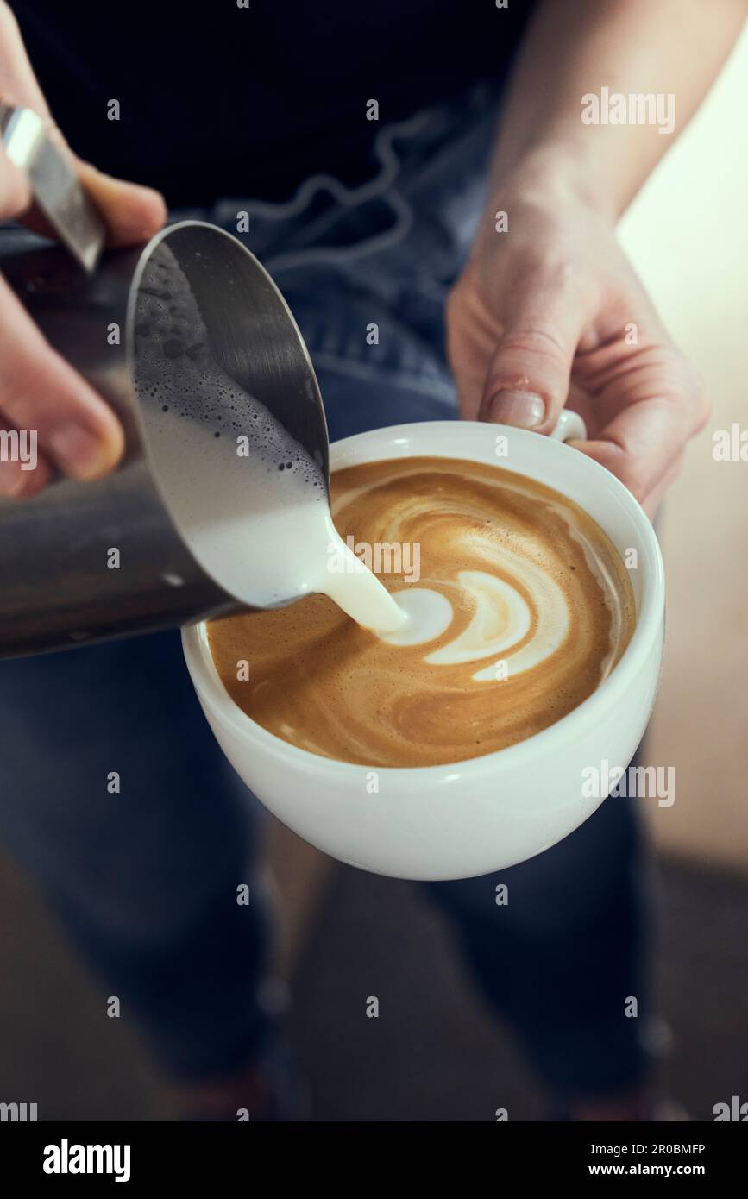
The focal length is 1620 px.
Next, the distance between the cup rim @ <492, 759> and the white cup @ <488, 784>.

0.006 meters.

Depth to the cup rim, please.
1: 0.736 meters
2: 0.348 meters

2

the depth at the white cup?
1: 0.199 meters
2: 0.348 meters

2

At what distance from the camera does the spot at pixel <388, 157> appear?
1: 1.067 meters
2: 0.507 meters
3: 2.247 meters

2

